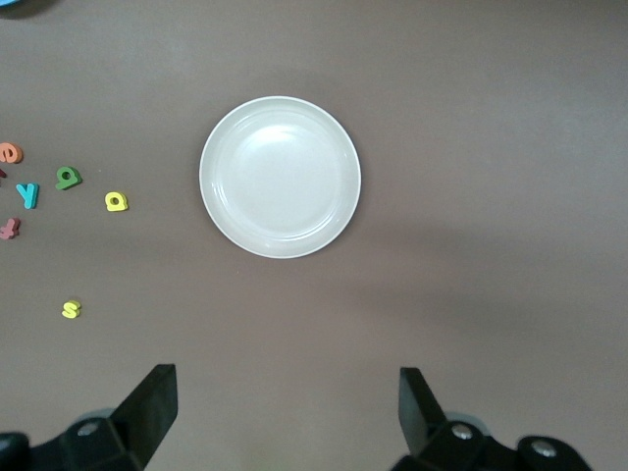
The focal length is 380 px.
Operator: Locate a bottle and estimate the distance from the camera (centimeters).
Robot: This image doesn't seem to have a bottle in it.
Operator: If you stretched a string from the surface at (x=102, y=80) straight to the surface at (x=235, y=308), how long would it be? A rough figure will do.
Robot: 34 cm
